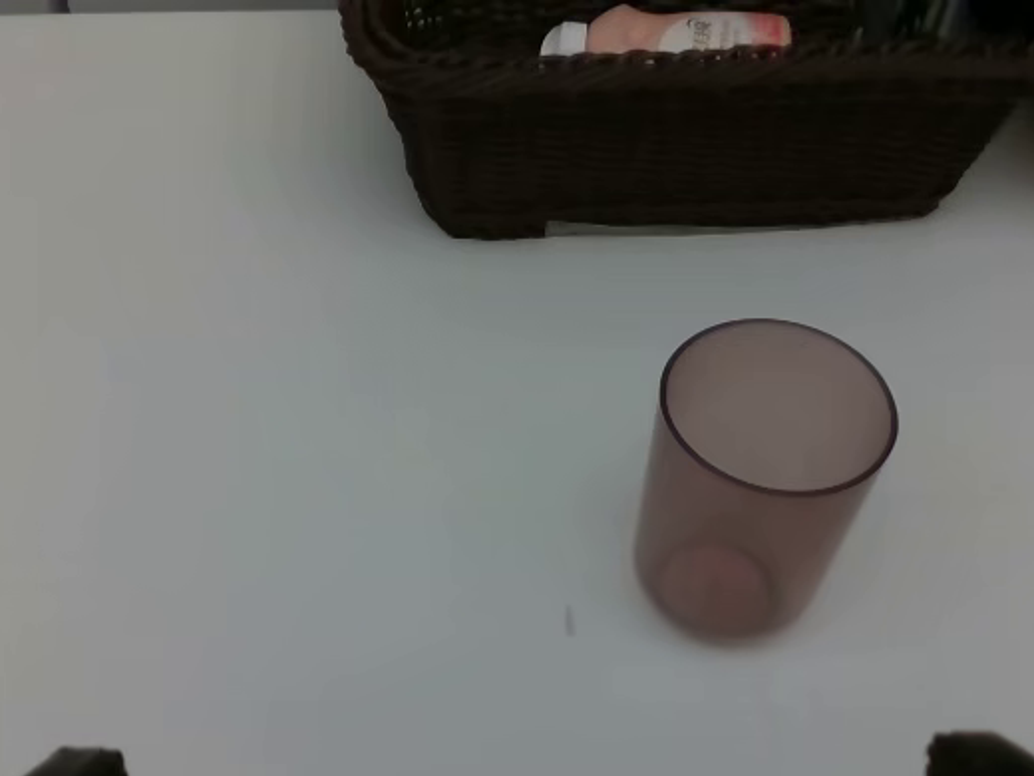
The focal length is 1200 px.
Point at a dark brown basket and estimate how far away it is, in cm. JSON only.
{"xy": [828, 130], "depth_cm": 49.0}
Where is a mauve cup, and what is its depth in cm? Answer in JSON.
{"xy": [774, 432], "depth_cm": 39.3}
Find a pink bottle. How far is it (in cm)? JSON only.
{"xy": [607, 38], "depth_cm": 56.2}
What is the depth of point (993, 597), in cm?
42.6
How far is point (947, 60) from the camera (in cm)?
45.8
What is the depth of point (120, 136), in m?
0.562
